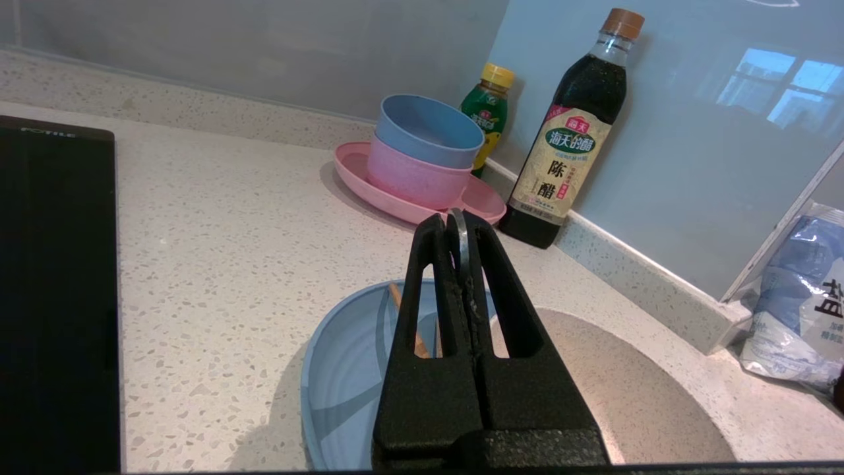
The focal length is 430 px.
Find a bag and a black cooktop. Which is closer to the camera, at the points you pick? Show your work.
Bag: at (792, 351), depth ≈ 37.9 cm
Black cooktop: at (60, 383), depth ≈ 16.8 cm
Comparison: 16.8 < 37.9
Answer: black cooktop
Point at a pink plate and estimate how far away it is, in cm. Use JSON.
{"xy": [482, 202], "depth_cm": 51.4}
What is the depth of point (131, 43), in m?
0.41
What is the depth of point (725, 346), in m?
0.40
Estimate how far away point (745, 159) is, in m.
0.38
